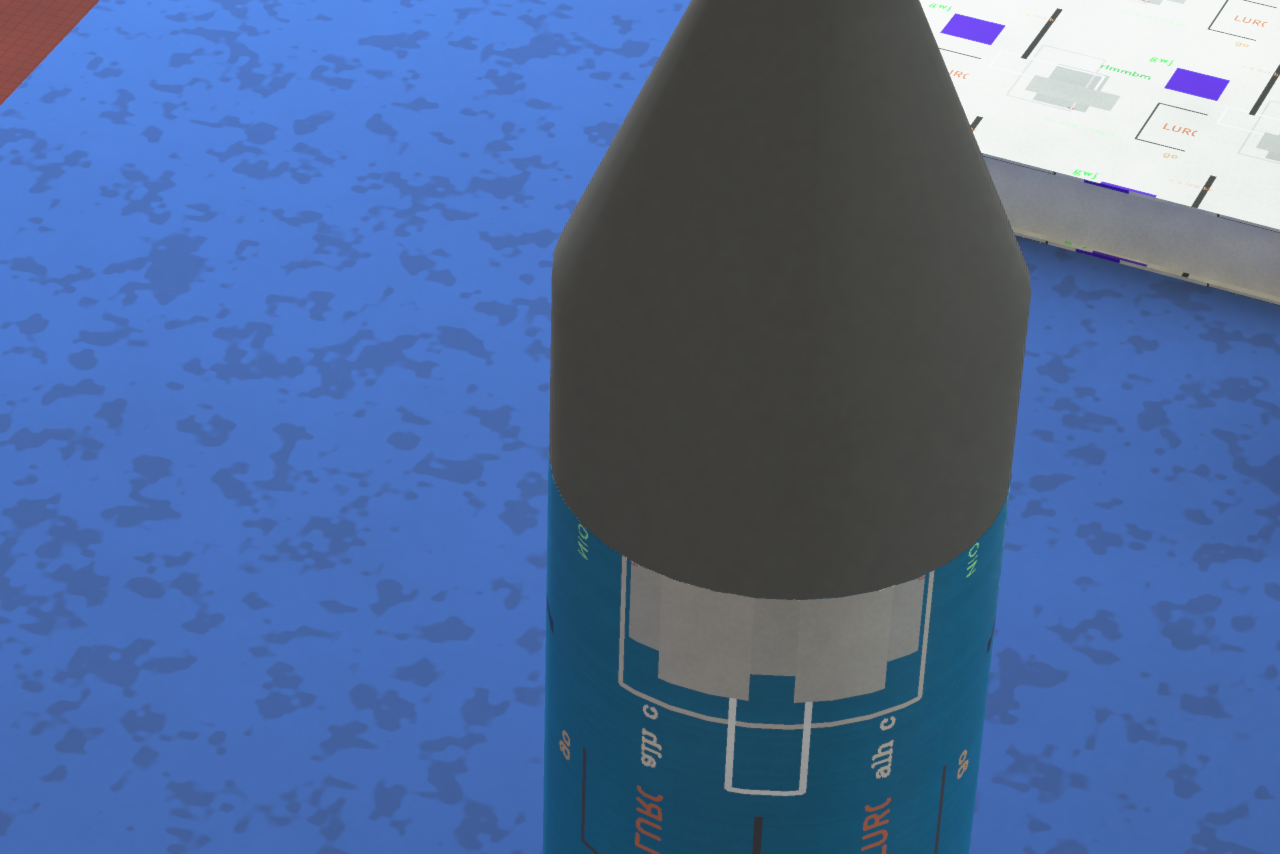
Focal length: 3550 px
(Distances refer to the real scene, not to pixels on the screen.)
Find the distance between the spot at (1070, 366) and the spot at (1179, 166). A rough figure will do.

3 inches

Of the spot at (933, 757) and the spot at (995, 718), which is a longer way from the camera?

the spot at (995, 718)

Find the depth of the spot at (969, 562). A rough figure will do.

22 inches

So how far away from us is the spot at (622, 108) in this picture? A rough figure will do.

38 inches

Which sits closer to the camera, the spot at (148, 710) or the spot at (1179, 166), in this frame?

the spot at (148, 710)

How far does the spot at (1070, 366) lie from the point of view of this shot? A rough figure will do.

34 inches

